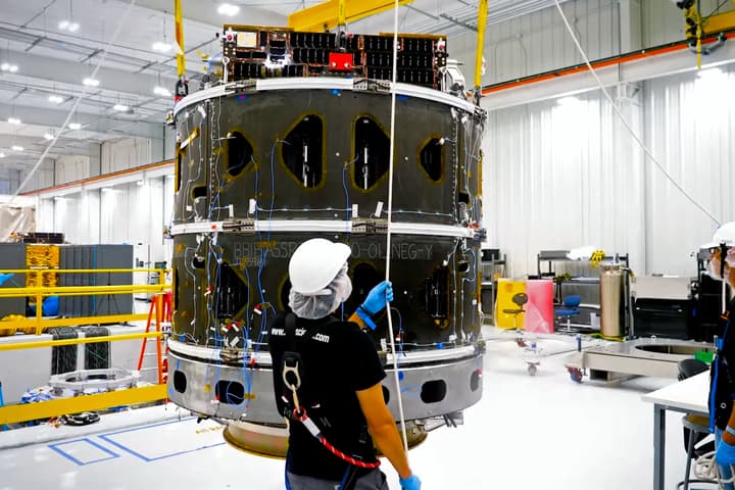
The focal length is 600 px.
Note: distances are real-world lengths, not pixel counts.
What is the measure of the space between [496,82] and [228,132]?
1128cm

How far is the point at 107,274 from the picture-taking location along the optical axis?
11.7m

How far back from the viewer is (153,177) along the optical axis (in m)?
20.1

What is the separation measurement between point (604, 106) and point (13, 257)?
1145cm

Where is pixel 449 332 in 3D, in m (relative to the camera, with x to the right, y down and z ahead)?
(0.50, 0.53, 3.65)

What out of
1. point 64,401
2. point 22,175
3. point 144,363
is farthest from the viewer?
point 22,175

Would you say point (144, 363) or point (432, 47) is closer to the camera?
point (432, 47)

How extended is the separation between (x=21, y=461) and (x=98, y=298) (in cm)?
701

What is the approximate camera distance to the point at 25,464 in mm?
4383

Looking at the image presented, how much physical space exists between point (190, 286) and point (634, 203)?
10.1 meters

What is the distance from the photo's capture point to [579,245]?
12.5 m

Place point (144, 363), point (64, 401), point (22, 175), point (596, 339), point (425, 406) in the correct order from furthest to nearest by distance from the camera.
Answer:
1. point (22, 175)
2. point (596, 339)
3. point (144, 363)
4. point (64, 401)
5. point (425, 406)

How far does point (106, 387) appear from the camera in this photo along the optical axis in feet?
20.3

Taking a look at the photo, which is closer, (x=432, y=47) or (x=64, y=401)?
(x=432, y=47)

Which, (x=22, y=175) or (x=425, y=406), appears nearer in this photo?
(x=425, y=406)

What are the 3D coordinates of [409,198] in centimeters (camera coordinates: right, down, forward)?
(25, -27, 349)

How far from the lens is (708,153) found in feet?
35.1

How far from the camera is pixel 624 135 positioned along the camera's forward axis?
38.3 feet

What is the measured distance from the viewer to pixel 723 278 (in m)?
3.07

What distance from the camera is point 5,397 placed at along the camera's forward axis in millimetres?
6973

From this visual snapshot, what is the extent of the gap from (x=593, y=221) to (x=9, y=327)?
34.4 feet

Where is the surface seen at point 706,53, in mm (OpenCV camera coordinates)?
(5102, -2877, 8953)

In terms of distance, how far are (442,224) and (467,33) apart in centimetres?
1141
